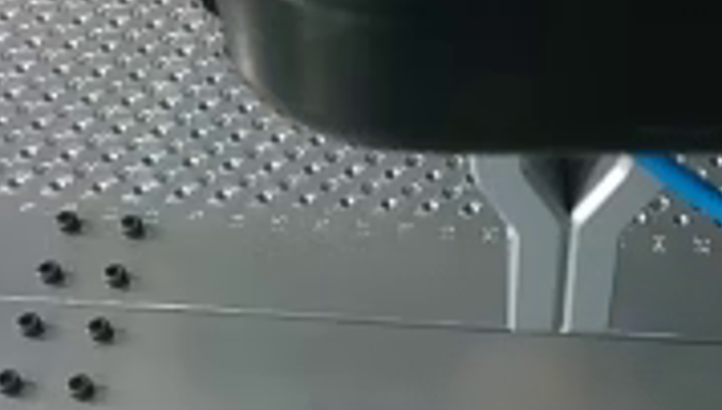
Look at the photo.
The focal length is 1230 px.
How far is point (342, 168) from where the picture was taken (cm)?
From where the picture was taken, point (342, 168) is about 60.9 centimetres away.

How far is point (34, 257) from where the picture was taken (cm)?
From where the picture was taken, point (34, 257) is about 57.9 centimetres away.

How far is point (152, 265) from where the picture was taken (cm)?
From where the picture was taken, point (152, 265) is about 57.2 centimetres away.

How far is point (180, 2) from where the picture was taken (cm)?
From where the picture was taken, point (180, 2) is about 69.9 centimetres away.

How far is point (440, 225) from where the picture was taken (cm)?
From where the picture was taken, point (440, 225) is about 58.0 centimetres away.

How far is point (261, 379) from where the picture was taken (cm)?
From where the picture was taken, point (261, 379) is about 52.7 centimetres away.

